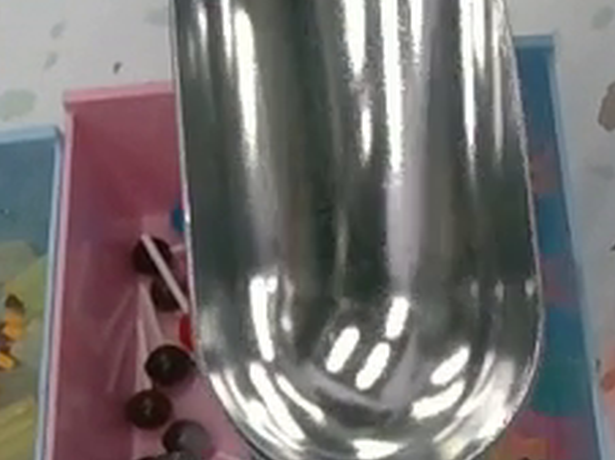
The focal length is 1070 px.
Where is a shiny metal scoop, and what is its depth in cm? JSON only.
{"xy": [352, 121], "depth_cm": 18.1}
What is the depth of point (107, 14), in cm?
42.4
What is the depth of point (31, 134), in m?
0.313
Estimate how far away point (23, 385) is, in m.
0.351
